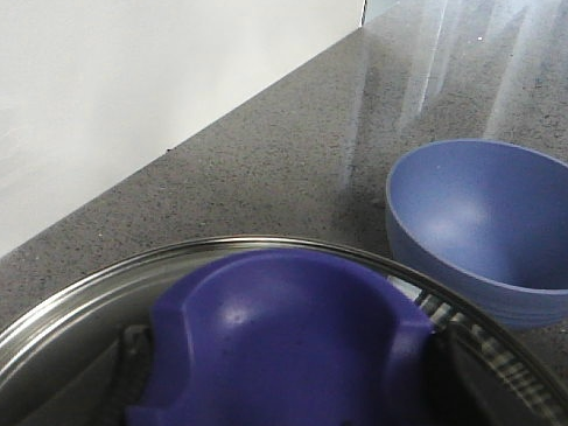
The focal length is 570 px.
The distance separating the purple-blue knob at (289, 377) and point (517, 272) is roughly 31.5 centimetres.
In this photo, of point (124, 378) and point (243, 113), the more distant one is point (243, 113).
Weighing the purple-blue knob at (289, 377) against point (517, 272) for camera distance, the nearer is the purple-blue knob at (289, 377).
Comparing point (329, 301) and point (113, 409), the more distant object is point (329, 301).
Relative to the camera, point (286, 84) sits at a depth of 58.2 centimetres.
Straight-line distance, point (329, 301) to point (243, 113): 42.8 centimetres.
